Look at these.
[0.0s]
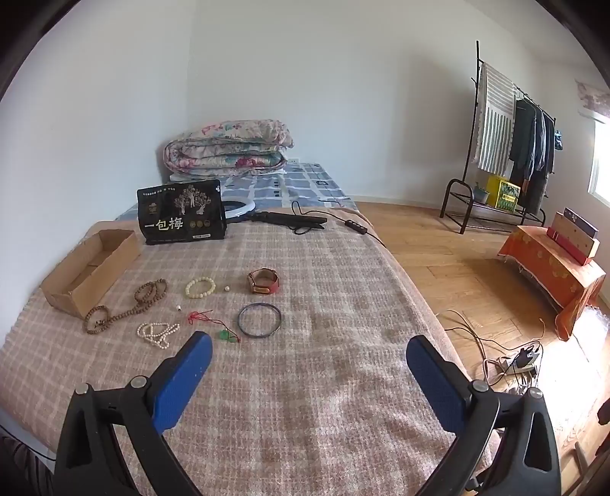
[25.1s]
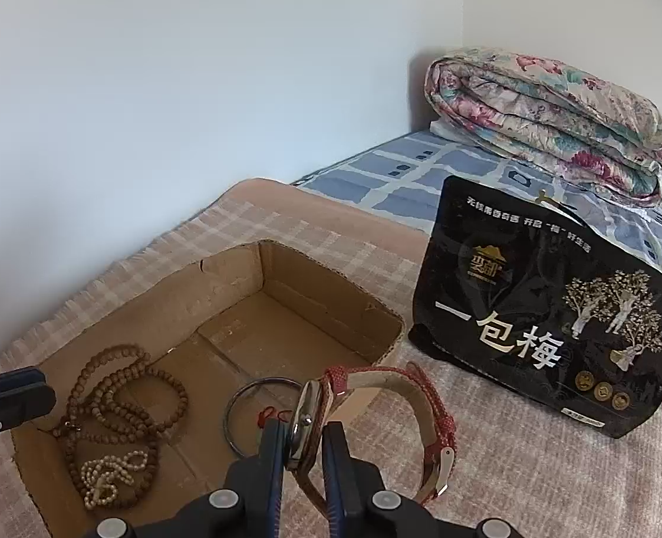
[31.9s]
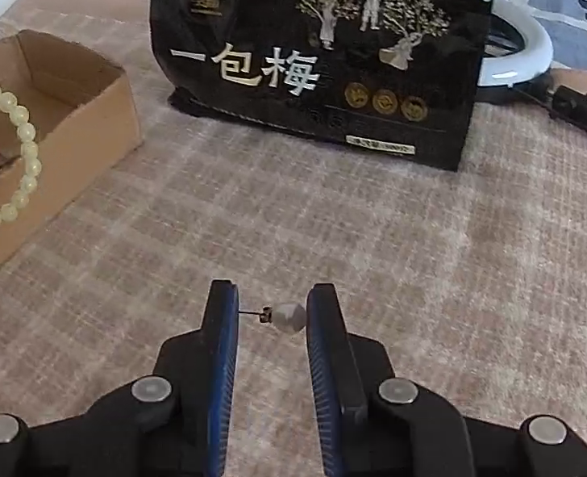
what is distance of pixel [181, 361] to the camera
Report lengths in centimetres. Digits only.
8.7
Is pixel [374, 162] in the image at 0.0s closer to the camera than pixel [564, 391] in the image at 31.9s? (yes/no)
No.
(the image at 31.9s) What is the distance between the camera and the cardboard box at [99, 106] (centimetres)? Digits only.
29.2
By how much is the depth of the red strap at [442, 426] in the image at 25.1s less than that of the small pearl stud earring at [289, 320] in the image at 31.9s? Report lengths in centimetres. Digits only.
3.1
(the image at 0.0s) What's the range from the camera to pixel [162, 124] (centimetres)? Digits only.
101.1
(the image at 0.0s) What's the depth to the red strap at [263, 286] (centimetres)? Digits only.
39.2
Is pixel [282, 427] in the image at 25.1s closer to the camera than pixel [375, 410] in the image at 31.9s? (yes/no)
No.
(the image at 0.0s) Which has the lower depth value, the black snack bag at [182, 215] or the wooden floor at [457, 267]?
black snack bag
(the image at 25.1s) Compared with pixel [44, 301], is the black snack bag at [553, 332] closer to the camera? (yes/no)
Yes.
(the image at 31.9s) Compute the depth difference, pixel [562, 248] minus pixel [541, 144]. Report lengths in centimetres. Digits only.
-5.9
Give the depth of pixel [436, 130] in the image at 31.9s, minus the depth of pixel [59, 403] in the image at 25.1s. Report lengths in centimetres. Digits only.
9.1
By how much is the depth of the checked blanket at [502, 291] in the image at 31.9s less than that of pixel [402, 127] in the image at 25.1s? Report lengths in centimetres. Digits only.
71.4
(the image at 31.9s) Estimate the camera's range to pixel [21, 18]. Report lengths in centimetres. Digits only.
50.6
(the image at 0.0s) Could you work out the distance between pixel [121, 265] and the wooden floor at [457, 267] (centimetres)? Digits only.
147.4
